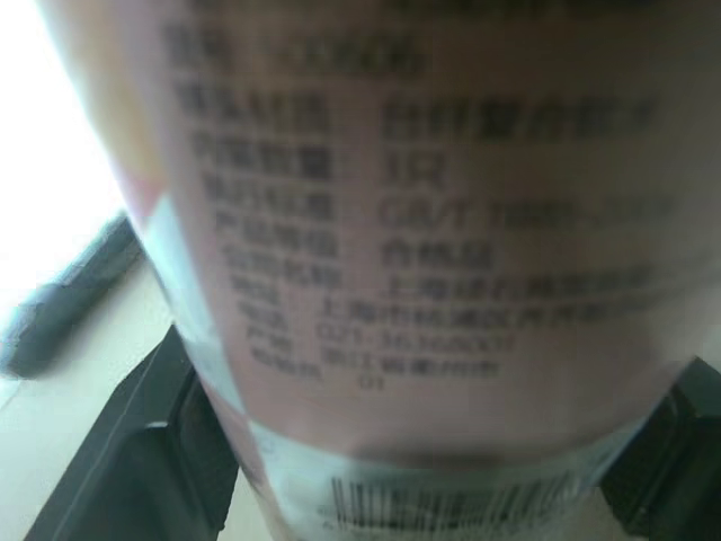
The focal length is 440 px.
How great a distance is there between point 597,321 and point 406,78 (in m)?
0.030

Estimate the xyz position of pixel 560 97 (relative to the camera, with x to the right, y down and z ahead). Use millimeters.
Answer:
(15, -13, 33)

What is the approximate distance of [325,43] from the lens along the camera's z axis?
0.033 metres

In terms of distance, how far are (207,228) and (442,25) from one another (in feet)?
0.093

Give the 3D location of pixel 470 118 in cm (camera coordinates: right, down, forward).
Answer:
(0.8, -1.2, 3.4)

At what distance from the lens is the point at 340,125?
0.035 m

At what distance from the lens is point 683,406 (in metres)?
0.056

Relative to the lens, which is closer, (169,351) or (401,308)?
(401,308)

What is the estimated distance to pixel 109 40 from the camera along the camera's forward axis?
0.037 meters

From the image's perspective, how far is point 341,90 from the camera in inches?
1.34

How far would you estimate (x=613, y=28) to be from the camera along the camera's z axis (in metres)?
0.031

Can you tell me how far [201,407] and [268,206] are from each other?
0.117 feet

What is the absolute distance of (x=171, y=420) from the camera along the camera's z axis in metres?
0.057

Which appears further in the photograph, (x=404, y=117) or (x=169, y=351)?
(x=169, y=351)

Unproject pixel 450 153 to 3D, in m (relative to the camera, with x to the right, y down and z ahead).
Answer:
(0.007, -0.009, 0.035)

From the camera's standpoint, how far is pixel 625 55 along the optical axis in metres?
0.032

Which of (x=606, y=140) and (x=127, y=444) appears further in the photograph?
(x=127, y=444)

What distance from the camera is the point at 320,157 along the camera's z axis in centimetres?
3.7

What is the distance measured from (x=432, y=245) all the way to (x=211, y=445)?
4.7 centimetres

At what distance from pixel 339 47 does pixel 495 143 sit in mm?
14

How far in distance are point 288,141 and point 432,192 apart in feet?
0.041
